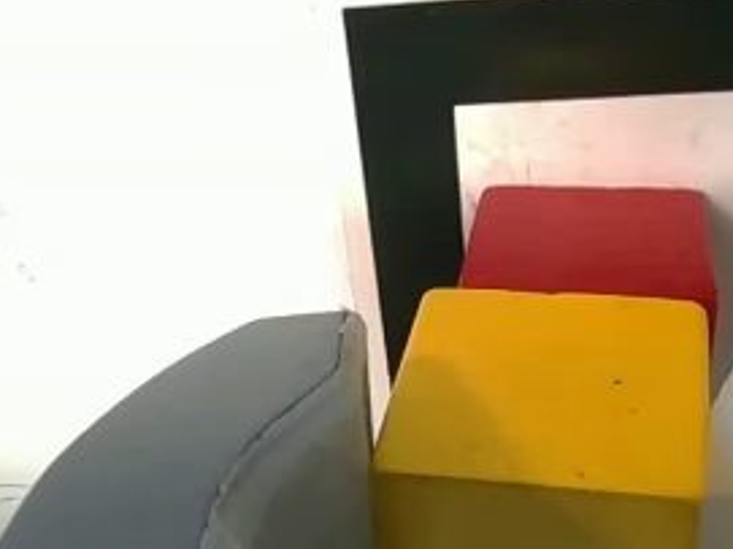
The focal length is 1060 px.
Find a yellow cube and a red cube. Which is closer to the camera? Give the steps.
Yellow cube: at (539, 458), depth ≈ 11.5 cm
Red cube: at (545, 236), depth ≈ 17.5 cm
Compare the depths: 11.5 < 17.5
Answer: yellow cube
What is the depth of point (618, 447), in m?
0.12
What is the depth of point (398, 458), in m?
0.12
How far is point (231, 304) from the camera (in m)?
0.22
